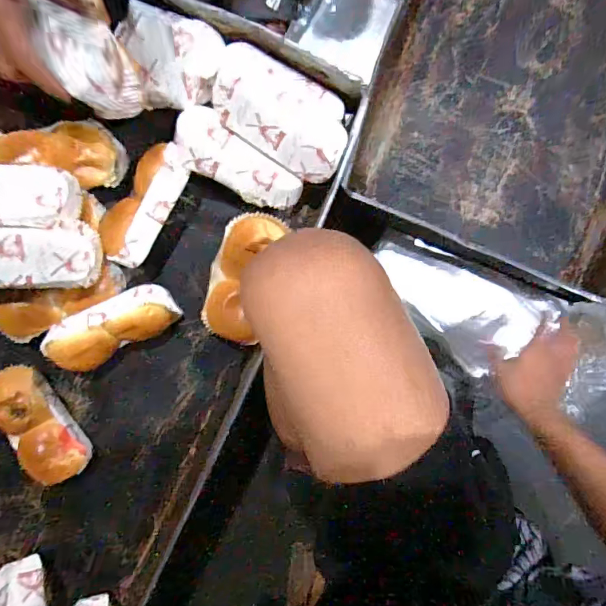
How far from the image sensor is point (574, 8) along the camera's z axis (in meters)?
0.632

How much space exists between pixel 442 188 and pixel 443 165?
3.1cm

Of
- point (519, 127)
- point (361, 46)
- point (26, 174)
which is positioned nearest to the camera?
point (26, 174)

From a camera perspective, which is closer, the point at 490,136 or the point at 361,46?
the point at 490,136

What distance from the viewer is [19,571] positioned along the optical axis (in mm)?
533

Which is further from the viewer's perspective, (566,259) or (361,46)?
(361,46)

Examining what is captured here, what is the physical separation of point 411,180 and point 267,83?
0.819 ft

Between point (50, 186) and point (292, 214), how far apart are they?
0.250m

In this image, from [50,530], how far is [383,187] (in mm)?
627

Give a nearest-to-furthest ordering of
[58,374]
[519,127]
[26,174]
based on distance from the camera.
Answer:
1. [26,174]
2. [58,374]
3. [519,127]

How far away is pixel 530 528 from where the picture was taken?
1.316ft

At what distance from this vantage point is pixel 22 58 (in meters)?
0.430

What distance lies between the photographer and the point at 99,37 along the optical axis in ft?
1.405

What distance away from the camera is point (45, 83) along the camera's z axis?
1.459ft

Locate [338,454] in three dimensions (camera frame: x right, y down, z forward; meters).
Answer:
(0.027, 0.111, 0.312)

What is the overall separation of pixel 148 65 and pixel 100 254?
0.669 feet

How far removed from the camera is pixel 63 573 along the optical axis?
552mm

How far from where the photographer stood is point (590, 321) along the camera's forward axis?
0.679m

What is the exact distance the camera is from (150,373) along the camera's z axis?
22.13 inches

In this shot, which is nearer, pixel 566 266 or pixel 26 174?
pixel 26 174

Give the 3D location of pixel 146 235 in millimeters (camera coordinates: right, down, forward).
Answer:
(-171, -73, 510)

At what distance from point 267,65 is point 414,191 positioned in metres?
0.242

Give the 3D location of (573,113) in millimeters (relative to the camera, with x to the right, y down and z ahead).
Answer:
(382, -265, 619)
